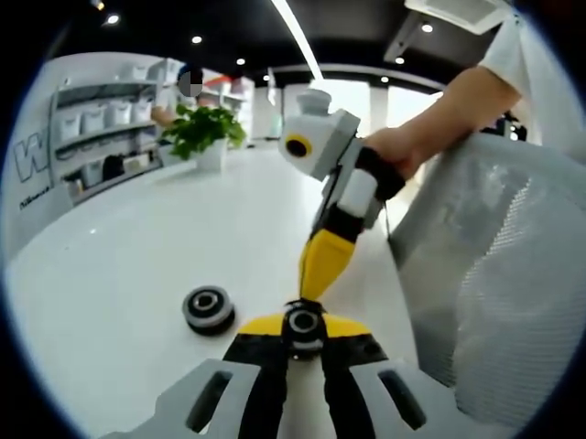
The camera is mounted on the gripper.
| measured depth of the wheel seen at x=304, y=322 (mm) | 118 |
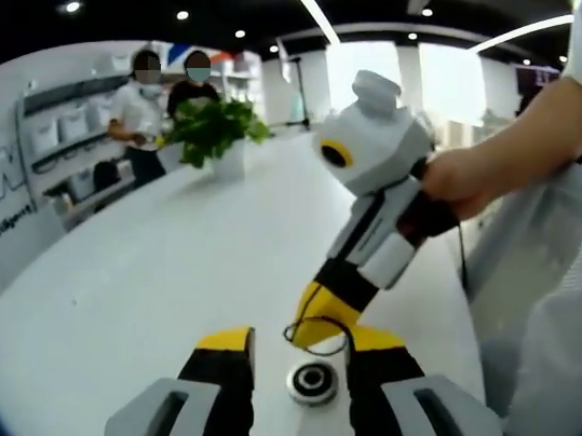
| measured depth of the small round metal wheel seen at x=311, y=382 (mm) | 141 |
